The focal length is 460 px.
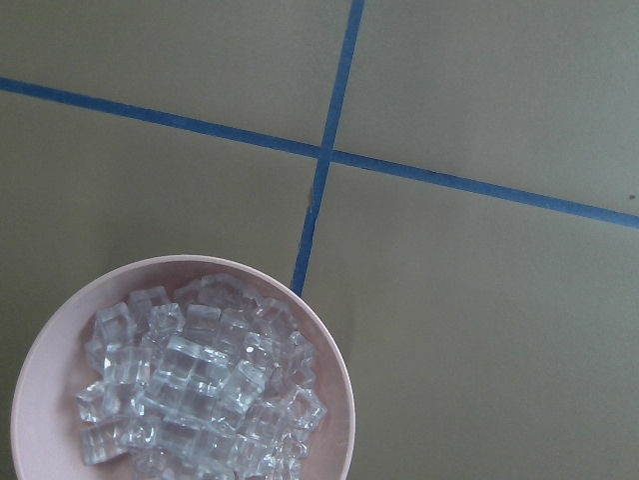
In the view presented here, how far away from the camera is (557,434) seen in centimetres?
38.5

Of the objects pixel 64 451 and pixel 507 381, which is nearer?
pixel 64 451

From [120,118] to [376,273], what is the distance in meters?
0.243

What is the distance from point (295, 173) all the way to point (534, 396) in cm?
27.2

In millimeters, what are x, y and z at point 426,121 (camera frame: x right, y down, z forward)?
(89, -98, 386)

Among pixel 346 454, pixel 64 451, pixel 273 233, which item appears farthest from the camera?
pixel 273 233

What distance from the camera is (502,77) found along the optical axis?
390 millimetres

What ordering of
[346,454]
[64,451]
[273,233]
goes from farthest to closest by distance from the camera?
[273,233] > [64,451] > [346,454]

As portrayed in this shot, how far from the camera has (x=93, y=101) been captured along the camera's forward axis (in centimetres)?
37.1

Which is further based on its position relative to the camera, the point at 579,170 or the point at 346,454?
the point at 579,170

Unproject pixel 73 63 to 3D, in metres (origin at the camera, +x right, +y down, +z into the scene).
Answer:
(-0.199, -0.141, 0.371)

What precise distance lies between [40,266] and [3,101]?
0.135 meters

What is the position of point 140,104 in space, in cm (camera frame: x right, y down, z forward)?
(-14.6, -10.8, 37.3)

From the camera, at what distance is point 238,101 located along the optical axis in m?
0.378

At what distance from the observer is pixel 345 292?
378 mm

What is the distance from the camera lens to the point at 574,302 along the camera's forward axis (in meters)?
0.389

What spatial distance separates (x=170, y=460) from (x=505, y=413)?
0.870ft

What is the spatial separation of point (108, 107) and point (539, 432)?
443mm

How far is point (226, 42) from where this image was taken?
378mm

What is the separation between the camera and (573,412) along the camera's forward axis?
1.268ft

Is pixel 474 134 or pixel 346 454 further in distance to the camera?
pixel 474 134

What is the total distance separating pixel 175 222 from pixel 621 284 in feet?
1.237

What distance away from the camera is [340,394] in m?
0.294
